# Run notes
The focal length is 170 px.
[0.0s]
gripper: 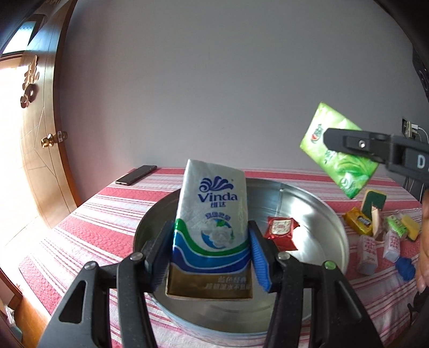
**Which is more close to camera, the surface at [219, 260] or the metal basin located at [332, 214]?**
The surface at [219, 260].

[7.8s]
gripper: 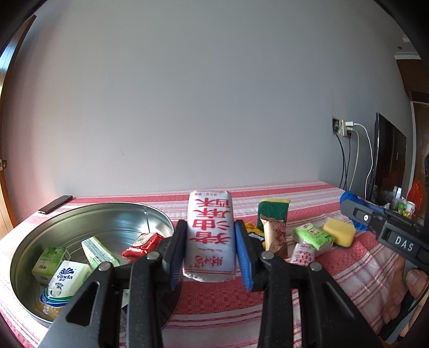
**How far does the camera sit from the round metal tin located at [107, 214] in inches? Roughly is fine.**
~11 in.

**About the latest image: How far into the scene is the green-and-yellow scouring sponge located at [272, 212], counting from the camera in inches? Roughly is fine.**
~10 in.

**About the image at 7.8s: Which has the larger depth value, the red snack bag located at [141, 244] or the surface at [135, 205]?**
The surface at [135, 205].

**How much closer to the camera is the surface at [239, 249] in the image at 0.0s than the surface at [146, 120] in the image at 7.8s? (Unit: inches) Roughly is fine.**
15 in.

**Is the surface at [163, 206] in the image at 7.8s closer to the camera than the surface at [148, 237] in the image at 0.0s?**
No.

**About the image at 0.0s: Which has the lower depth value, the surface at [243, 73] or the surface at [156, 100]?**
The surface at [243, 73].

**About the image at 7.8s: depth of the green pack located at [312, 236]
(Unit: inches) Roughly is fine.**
~9 in.

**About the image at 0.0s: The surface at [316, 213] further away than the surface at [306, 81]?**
No.

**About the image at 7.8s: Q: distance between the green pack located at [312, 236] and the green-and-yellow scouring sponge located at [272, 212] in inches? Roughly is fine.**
~3 in.

